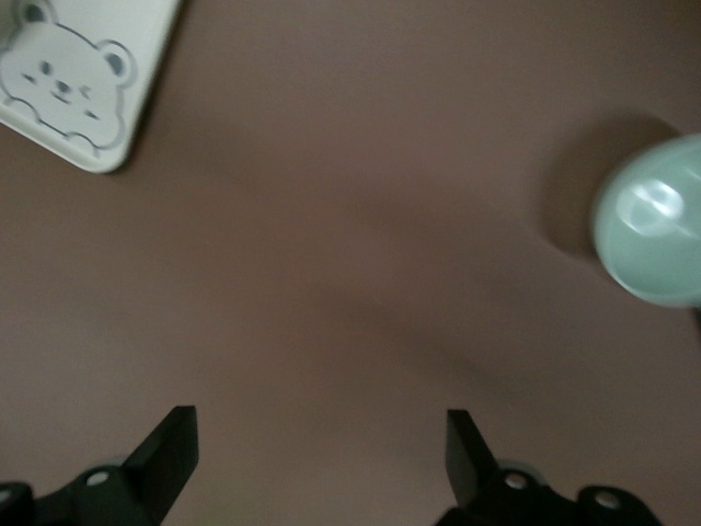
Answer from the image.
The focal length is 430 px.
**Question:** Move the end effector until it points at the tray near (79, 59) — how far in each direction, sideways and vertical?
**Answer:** left: 9 in, up: 8 in

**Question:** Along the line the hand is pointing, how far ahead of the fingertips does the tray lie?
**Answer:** 9 in

